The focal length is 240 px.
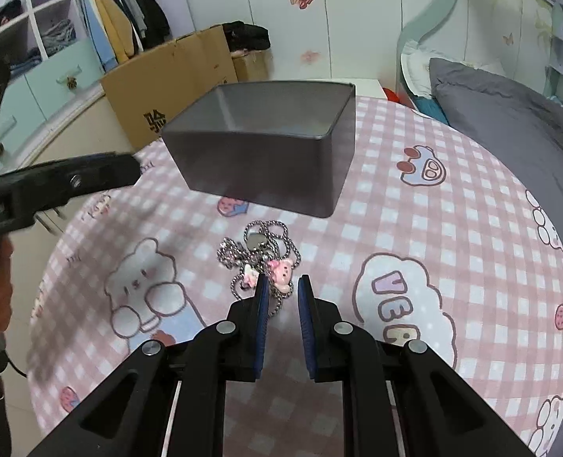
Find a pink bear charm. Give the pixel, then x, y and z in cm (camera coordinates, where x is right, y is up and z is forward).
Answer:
(280, 274), at (0.0, -2.8, 14.7)

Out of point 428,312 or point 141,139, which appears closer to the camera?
point 428,312

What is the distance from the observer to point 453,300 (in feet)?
0.384

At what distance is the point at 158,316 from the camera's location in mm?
144

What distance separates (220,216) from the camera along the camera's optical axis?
190mm

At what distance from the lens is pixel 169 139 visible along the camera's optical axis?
0.171 m

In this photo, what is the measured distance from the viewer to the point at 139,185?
242mm

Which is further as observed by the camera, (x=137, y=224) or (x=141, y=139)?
(x=141, y=139)

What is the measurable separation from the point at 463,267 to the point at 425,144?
0.464 feet

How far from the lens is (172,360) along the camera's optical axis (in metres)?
0.066

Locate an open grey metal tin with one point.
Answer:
(266, 166)

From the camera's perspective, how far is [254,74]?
1.014 m

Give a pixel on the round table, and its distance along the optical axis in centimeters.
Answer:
(459, 217), 15.1 centimeters

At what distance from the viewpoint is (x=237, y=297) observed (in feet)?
0.478

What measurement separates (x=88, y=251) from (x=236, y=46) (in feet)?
3.501

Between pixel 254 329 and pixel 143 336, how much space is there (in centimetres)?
10.7

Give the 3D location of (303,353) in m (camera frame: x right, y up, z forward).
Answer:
(0.012, -0.068, 0.119)

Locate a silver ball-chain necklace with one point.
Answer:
[260,249]

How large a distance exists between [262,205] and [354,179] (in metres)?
0.079

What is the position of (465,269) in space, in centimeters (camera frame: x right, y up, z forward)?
(12.3, -2.8, 12.6)
